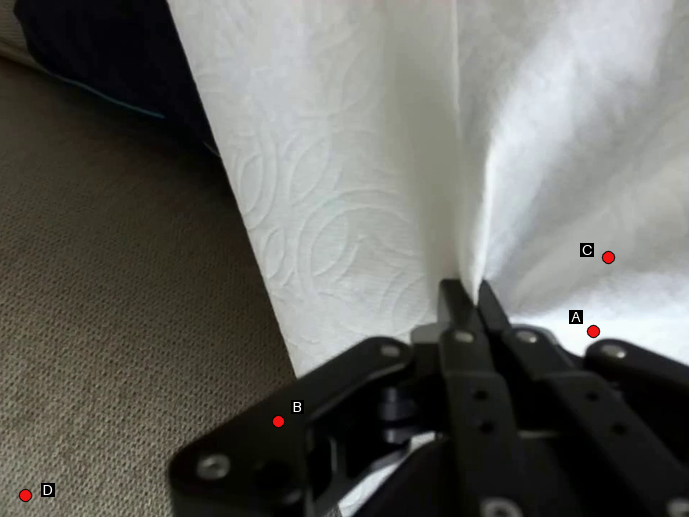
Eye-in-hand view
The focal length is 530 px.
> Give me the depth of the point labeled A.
0.177 meters
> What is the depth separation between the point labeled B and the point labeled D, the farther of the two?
0.195 meters
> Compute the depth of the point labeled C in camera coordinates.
0.172 meters
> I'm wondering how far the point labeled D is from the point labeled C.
0.313 meters
